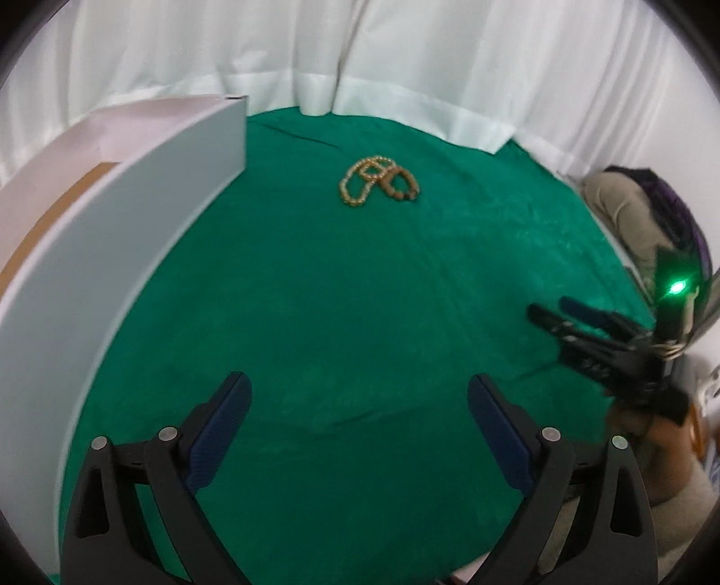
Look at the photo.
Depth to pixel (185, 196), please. Roughly 205 millimetres from the viewpoint.
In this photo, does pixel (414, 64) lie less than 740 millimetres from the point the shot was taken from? yes
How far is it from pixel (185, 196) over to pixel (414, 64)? It comes to 508 millimetres.
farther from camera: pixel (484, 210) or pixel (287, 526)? Pixel (484, 210), it's more distant.
